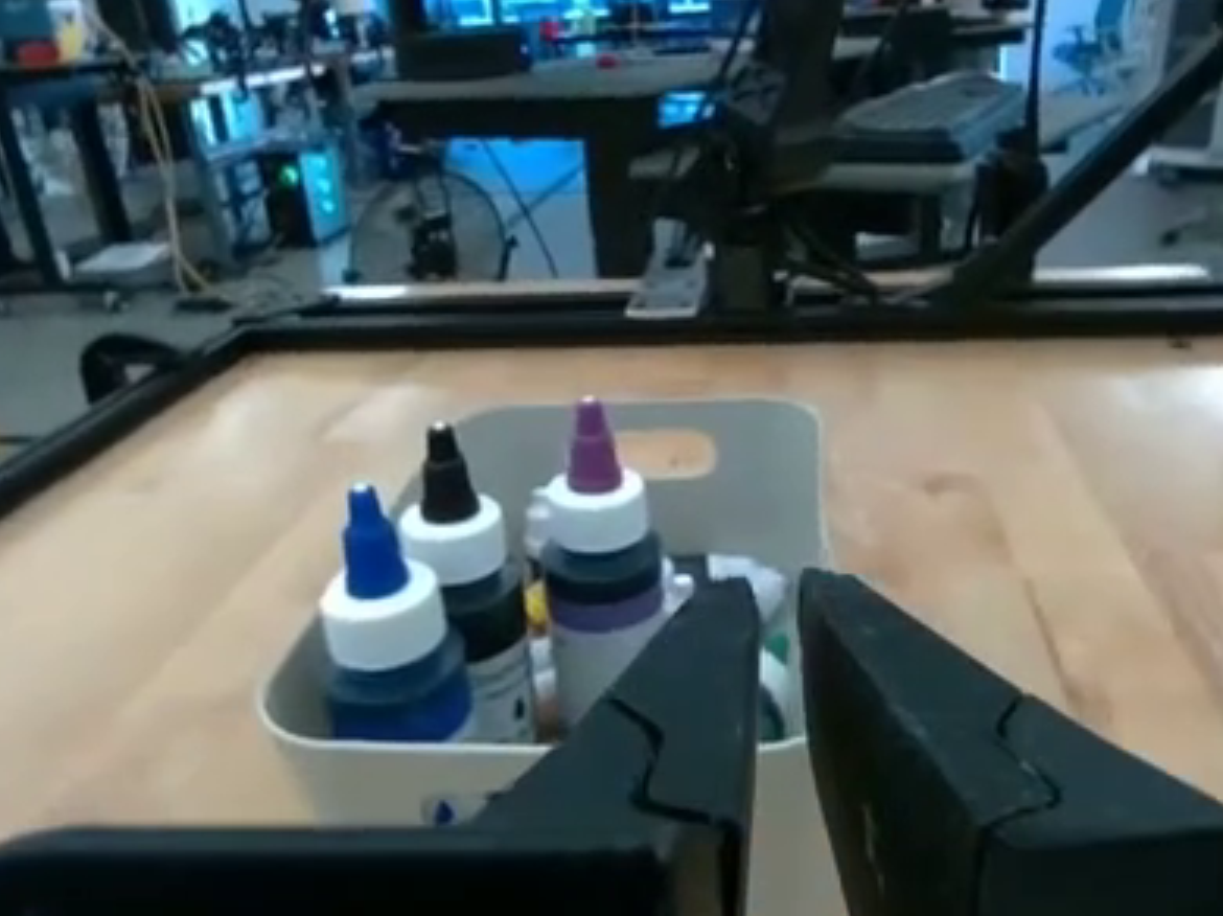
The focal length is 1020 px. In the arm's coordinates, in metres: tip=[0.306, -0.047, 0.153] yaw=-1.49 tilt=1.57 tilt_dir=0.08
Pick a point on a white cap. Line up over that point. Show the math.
White cap: pixel (384, 632)
Where the gripper would land: below the image
Offset right in the image ≈ -0.077 m
Offset up in the image ≈ 0.101 m
Image right, in the arm's axes = (cos(yaw), sin(yaw)) = (cos(-1.49), sin(-1.49)) = (0.081, -0.997)
Image up, in the arm's axes = (-sin(yaw), cos(yaw)) = (0.997, 0.081)
Move = offset right * image right + offset up * image up = -0.077 * (0.081, -0.997) + 0.101 * (0.997, 0.081) = (0.094, 0.085) m
Goal = tip + move = (0.306, -0.047) + (0.094, 0.085) = (0.400, 0.038) m
Distance to move = sqrt(0.094^2 + 0.085^2) = 0.127 m
Lined up before the move (within 0.02 m)? 0.127 >= 0.02, so no
